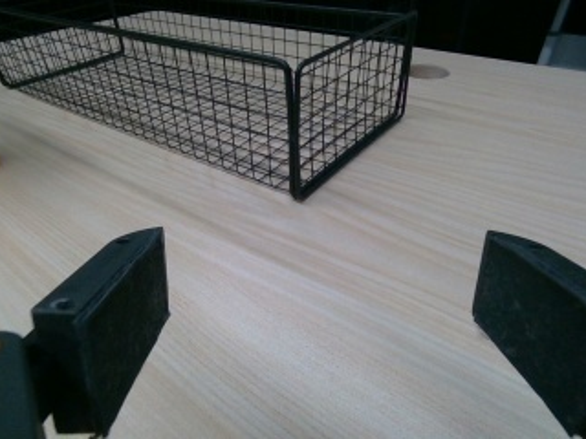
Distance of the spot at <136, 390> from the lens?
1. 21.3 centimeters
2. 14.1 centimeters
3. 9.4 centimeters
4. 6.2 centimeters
2
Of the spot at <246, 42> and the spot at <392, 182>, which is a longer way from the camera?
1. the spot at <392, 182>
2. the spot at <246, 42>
2
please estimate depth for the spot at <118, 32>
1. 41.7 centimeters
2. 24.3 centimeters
2
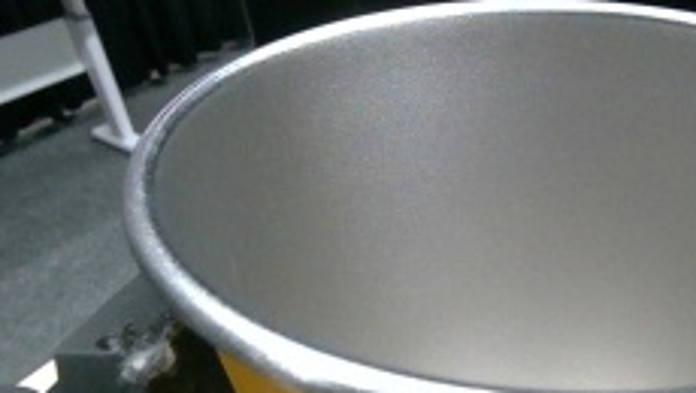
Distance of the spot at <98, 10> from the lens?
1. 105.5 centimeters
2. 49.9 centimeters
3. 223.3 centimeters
3
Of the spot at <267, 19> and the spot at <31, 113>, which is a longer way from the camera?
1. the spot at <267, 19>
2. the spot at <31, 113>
2
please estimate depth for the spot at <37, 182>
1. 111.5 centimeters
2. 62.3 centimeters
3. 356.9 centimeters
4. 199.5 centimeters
4
